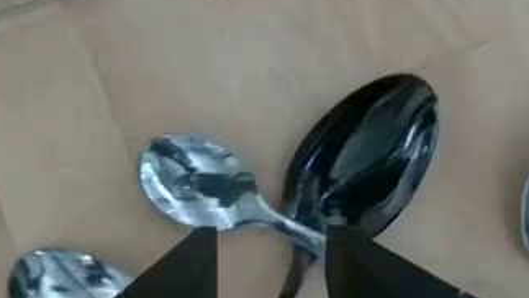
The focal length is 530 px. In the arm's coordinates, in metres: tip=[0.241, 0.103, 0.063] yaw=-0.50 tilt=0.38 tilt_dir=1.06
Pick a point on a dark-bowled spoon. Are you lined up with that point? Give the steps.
Dark-bowled spoon: pixel (361, 166)
Where the gripper would land: (251, 213)
Gap right in the picture ≈ 0.033 m
Gap up in the picture ≈ 0.016 m
Picture right, in the arm's axes = (cos(yaw), sin(yaw)) = (cos(-0.50), sin(-0.50)) = (0.878, -0.479)
Picture up, in the arm's axes = (-sin(yaw), cos(yaw)) = (0.479, 0.878)
Move = gap right × picture right + gap up × picture up = 0.033 × (0.878, -0.479) + 0.016 × (0.479, 0.878) = (0.037, -0.002) m
Goal = tip + move = (0.241, 0.103) + (0.037, -0.002) = (0.278, 0.101) m
Distance to move = √(0.037² + (-0.002)²) = 0.037 m
Lined up (within 0.02 m)? 0.037 ≥ 0.02, so no
